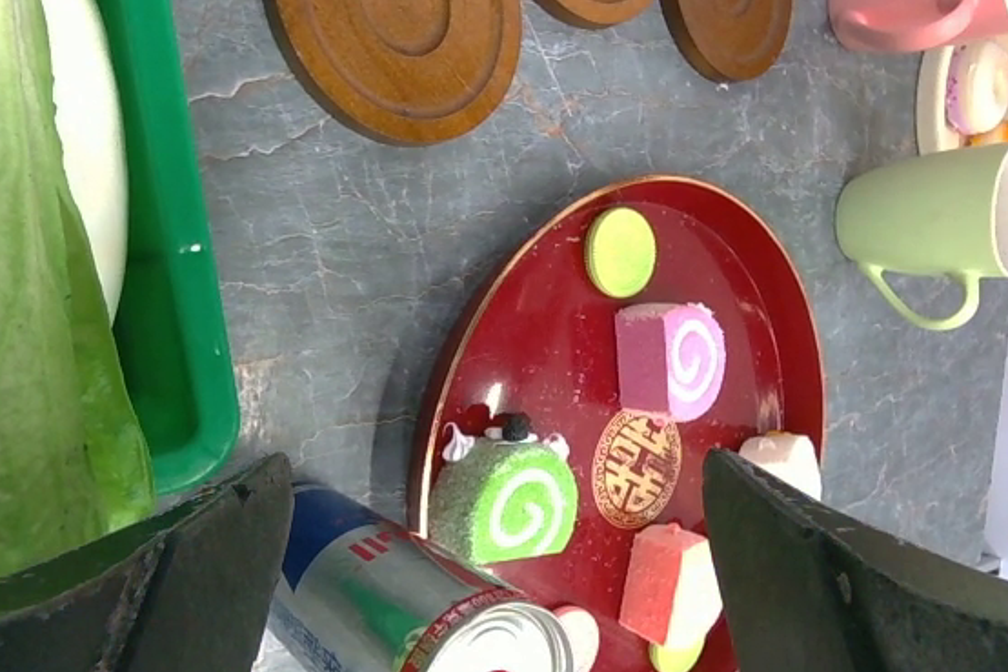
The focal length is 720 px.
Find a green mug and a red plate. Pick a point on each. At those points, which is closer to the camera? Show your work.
Green mug: at (956, 215), depth: about 42.4 cm
Red plate: at (532, 345), depth: about 33.6 cm
Compare the depths: 33.6 < 42.4
Closer to the camera: red plate
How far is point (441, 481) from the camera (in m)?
0.304
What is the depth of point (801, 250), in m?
0.473
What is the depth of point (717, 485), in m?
0.138
